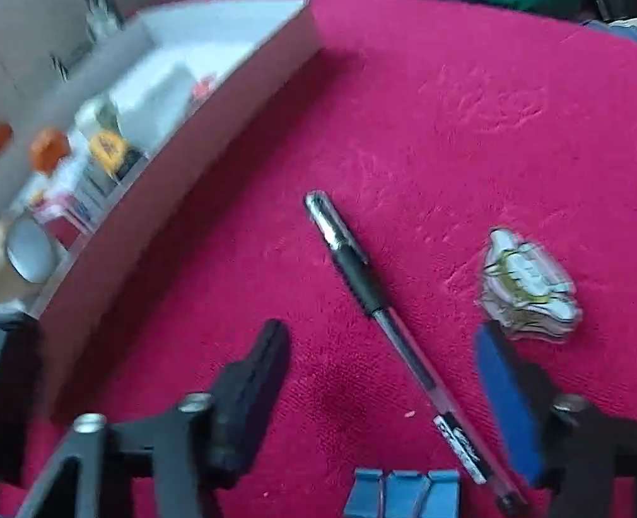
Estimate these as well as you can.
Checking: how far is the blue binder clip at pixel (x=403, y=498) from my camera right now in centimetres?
9 centimeters.

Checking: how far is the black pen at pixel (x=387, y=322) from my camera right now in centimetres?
12 centimeters.

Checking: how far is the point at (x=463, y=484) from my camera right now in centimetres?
9 centimeters.

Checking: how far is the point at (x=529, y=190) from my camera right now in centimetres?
13 centimeters.

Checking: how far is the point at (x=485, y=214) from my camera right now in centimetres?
13 centimeters.

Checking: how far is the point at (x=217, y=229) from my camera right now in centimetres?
17 centimeters.

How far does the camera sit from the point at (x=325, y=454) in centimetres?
11 centimeters.

